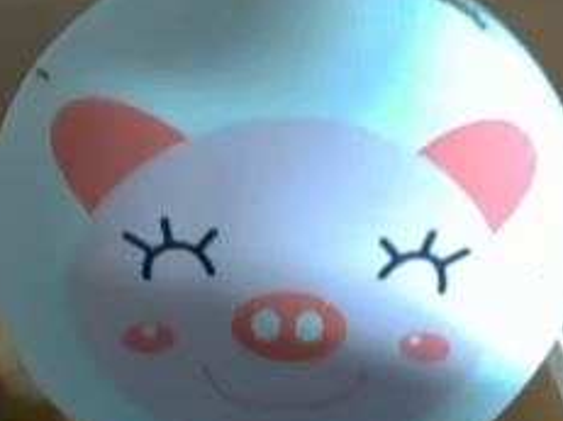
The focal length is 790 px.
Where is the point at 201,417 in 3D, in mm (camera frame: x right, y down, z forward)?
(-7, 19, 70)

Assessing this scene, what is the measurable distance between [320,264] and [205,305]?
0.01 metres

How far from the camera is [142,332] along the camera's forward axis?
6.6 cm

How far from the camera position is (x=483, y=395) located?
0.232ft

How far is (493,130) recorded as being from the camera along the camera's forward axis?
0.06m

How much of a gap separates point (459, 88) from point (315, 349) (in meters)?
0.02

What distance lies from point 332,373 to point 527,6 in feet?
1.12

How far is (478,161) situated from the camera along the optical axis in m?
0.06

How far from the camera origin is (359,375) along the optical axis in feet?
0.22

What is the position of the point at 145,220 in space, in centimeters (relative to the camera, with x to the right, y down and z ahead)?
(-1.1, 0.1, 6.2)

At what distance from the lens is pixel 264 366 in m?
0.07

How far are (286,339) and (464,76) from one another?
0.03 m

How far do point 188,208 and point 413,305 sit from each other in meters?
0.02

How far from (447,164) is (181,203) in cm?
2.1

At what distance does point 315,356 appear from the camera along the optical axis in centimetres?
6.7

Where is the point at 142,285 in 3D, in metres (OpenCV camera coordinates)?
(-0.011, 0.006, 0.064)

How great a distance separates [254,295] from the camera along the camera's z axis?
0.06m

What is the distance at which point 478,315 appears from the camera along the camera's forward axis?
6.7 centimetres
